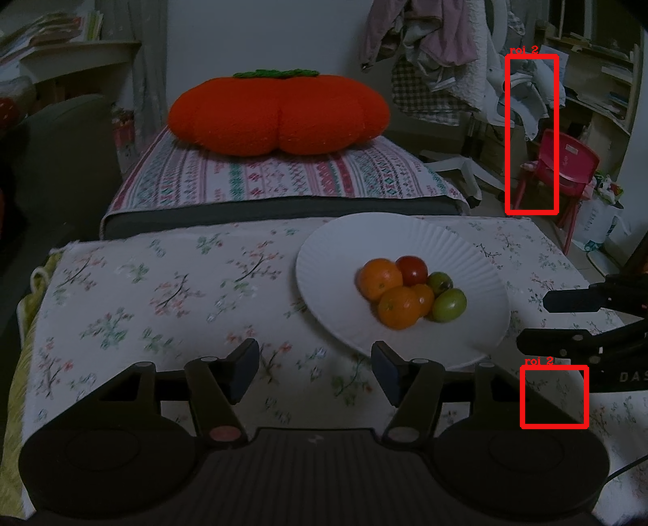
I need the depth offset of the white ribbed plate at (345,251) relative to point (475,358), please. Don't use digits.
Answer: Eleven centimetres.
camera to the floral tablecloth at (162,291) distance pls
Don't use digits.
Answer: Twenty-seven centimetres.
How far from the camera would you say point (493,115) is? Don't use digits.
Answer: Ninety centimetres.
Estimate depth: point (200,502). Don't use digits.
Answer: Four centimetres.
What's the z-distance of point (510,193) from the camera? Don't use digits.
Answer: One hundred thirty-three centimetres.
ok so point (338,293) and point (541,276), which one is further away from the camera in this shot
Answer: Point (541,276).
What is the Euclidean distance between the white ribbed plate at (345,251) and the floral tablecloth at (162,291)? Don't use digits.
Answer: Nineteen centimetres.
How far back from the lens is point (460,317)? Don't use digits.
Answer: Twenty-six centimetres.
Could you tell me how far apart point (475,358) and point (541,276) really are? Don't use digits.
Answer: Twenty-eight centimetres.
